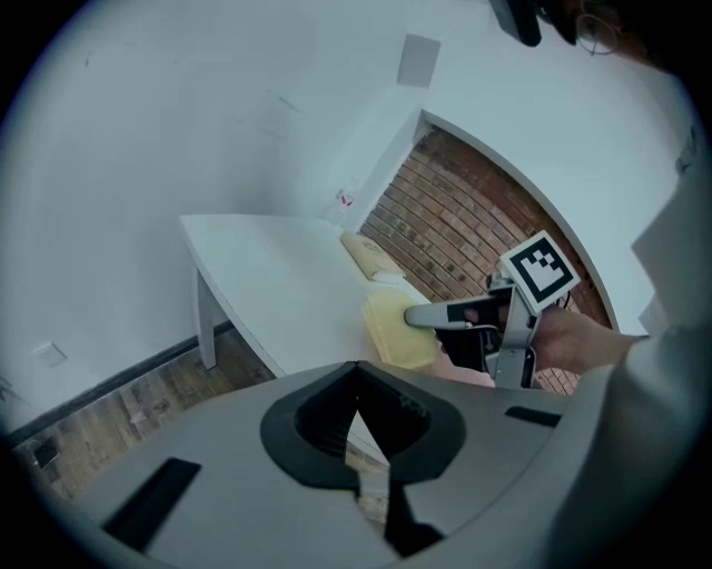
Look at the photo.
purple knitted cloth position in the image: purple knitted cloth not found
